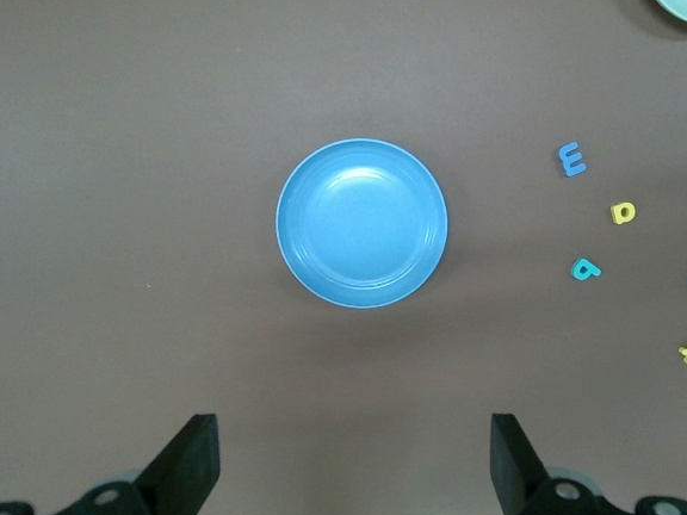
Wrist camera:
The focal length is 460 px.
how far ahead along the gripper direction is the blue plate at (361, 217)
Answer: approx. 15.6 inches
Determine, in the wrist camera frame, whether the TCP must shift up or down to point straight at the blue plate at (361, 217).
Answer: up
